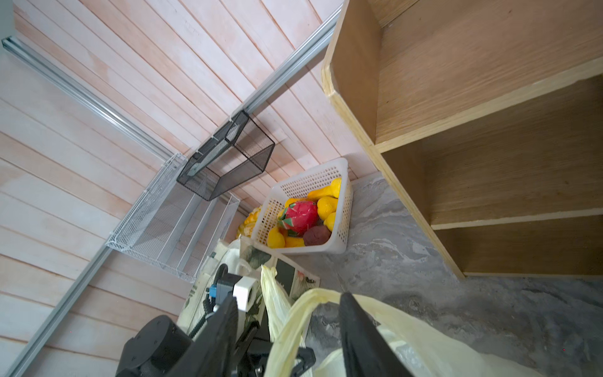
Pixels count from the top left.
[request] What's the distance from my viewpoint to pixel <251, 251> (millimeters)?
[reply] 455 millimeters
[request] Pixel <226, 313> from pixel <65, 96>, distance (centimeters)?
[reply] 98.0 centimeters
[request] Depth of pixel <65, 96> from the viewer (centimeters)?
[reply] 68.7 centimeters
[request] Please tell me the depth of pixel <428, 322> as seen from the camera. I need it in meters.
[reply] 0.355 meters
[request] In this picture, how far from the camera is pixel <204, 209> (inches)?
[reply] 31.1 inches
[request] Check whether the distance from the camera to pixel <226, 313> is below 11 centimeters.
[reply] yep
